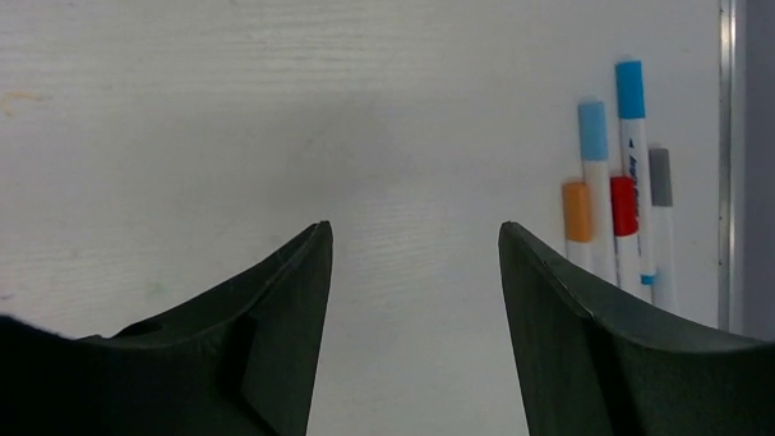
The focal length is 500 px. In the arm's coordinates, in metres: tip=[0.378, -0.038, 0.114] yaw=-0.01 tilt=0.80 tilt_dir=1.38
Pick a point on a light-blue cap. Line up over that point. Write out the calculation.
Light-blue cap: pixel (591, 111)
Spot straight below the gripper: (378, 163)
Offset right in the picture ~ 0.112 m
Offset up in the picture ~ 0.025 m
Picture right, in the arm's axes = (cos(yaw), sin(yaw)) = (cos(-0.01), sin(-0.01)) = (1.000, -0.010)
Picture up, in the arm's axes = (-sin(yaw), cos(yaw)) = (0.010, 1.000)
Move = offset right * picture right + offset up * picture up = 0.112 * (1.000, -0.010) + 0.025 * (0.010, 1.000) = (0.112, 0.024) m
Goal = tip + move = (0.378, -0.038) + (0.112, 0.024) = (0.490, -0.014) m
Length of the move = sqrt(0.112**2 + 0.024**2) = 0.115 m
Already lined up (within 0.02 m)? 0.115 >= 0.02, so no
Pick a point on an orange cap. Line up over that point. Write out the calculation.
Orange cap: pixel (575, 192)
Spot straight below the gripper: (378, 163)
Offset right in the picture ~ 0.103 m
Offset up in the picture ~ -0.017 m
Picture right, in the arm's axes = (cos(yaw), sin(yaw)) = (cos(-0.01), sin(-0.01)) = (1.000, -0.010)
Picture up, in the arm's axes = (-sin(yaw), cos(yaw)) = (0.010, 1.000)
Move = offset right * picture right + offset up * picture up = 0.103 * (1.000, -0.010) + (-0.017) * (0.010, 1.000) = (0.103, -0.018) m
Goal = tip + move = (0.378, -0.038) + (0.103, -0.018) = (0.481, -0.056) m
Length of the move = sqrt(0.103**2 + (-0.018)**2) = 0.105 m
Already lined up (within 0.02 m)? 0.105 >= 0.02, so no
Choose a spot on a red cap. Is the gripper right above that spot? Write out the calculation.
Red cap: pixel (622, 189)
Spot straight below the gripper: (378, 163)
Offset right in the picture ~ 0.130 m
Offset up in the picture ~ -0.016 m
Picture right, in the arm's axes = (cos(yaw), sin(yaw)) = (cos(-0.01), sin(-0.01)) = (1.000, -0.010)
Picture up, in the arm's axes = (-sin(yaw), cos(yaw)) = (0.010, 1.000)
Move = offset right * picture right + offset up * picture up = 0.130 * (1.000, -0.010) + (-0.016) * (0.010, 1.000) = (0.130, -0.017) m
Goal = tip + move = (0.378, -0.038) + (0.130, -0.017) = (0.508, -0.055) m
Length of the move = sqrt(0.130**2 + (-0.017)**2) = 0.131 m
Lined up (within 0.02 m)? 0.131 >= 0.02, so no
